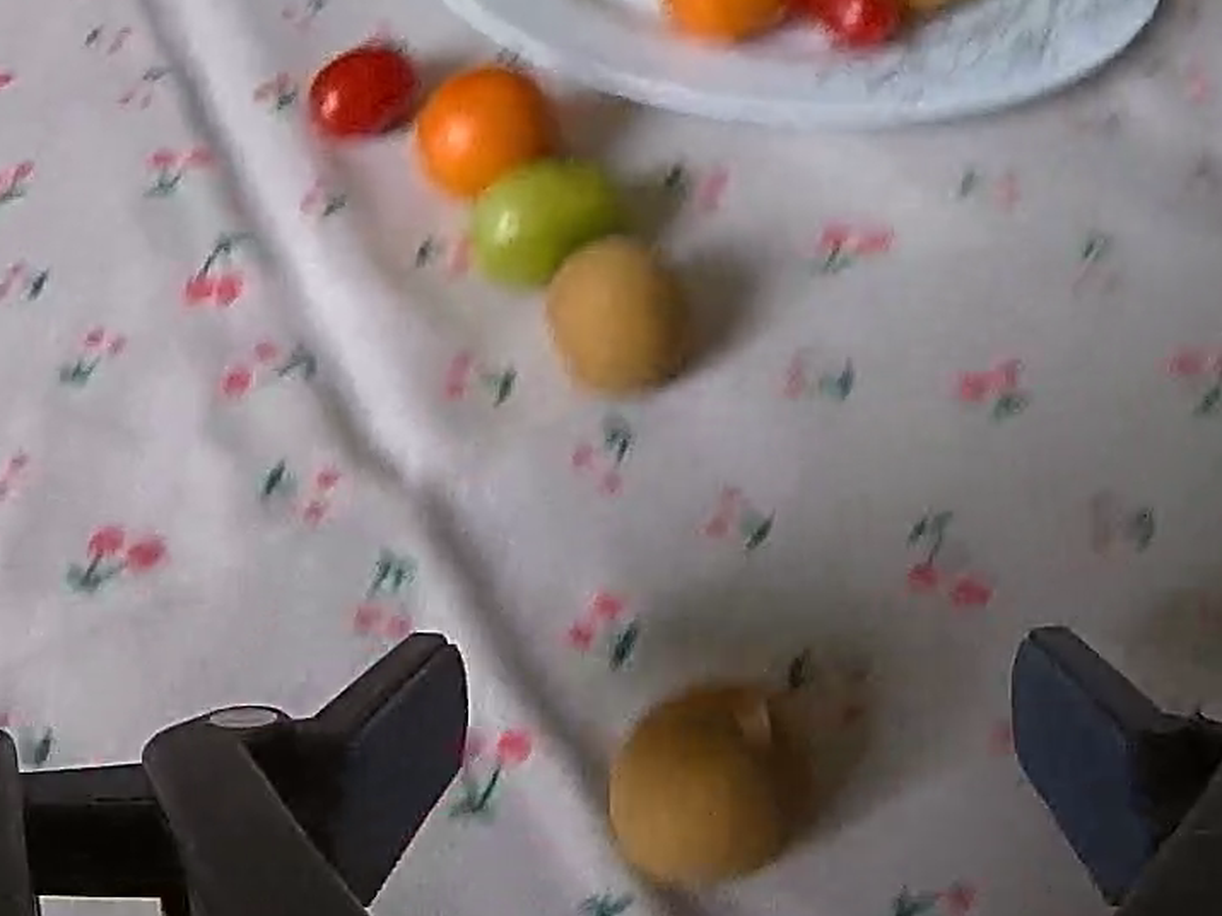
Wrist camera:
Turn this picture upside down. Is the red tomato located at 364,91 then on the right or left of the brown fruit located at 614,313?
Right.
When the red tomato located at 364,91 is dragged toward the photo's centre, which side of it leads, right or left?
Right.
